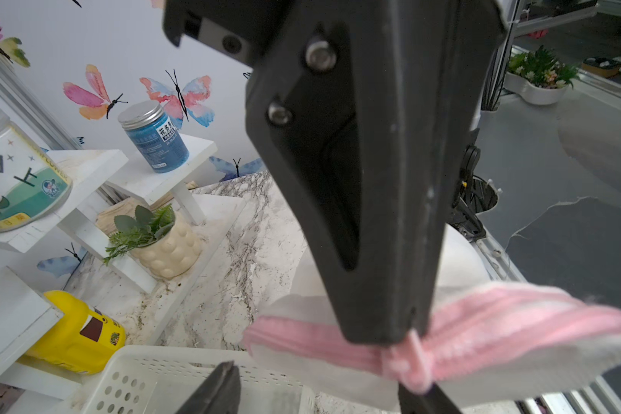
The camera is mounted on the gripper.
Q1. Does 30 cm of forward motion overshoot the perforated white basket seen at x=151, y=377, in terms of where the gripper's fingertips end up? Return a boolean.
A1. True

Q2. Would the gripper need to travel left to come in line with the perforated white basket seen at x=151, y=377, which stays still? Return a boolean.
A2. True

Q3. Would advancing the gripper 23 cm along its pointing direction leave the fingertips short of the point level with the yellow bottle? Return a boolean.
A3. False

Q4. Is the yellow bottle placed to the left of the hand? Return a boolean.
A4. True

